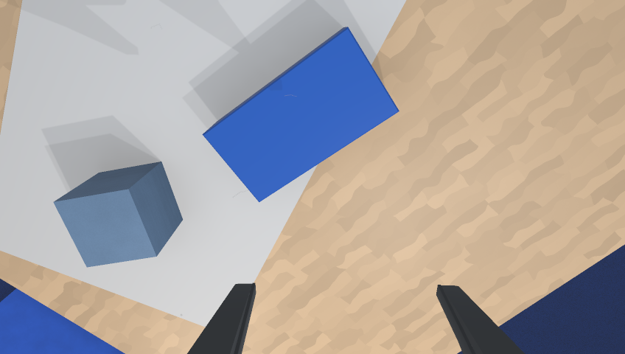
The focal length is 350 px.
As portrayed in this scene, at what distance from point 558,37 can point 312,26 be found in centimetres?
14.7

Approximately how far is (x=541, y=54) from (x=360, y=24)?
0.367 feet

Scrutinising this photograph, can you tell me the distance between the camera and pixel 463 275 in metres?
0.278

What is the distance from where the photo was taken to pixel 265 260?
276mm

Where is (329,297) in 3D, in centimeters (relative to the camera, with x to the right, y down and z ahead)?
(1.3, 9.8, 28.9)

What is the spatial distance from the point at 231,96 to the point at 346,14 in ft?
0.283

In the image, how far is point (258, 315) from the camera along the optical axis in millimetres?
297

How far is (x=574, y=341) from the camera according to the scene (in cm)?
137.4

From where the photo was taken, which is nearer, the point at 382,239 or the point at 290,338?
the point at 382,239

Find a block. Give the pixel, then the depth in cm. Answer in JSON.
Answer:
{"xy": [302, 116], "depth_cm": 19.7}

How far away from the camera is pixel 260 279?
28.3cm

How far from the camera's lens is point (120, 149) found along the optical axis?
24.2 cm

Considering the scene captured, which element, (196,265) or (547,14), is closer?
(547,14)

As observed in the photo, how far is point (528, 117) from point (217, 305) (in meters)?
0.269

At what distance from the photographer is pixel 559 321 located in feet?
4.393

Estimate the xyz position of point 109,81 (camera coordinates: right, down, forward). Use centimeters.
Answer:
(-12.9, -6.0, 22.5)

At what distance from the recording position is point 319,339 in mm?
306

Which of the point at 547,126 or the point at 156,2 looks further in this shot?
the point at 547,126
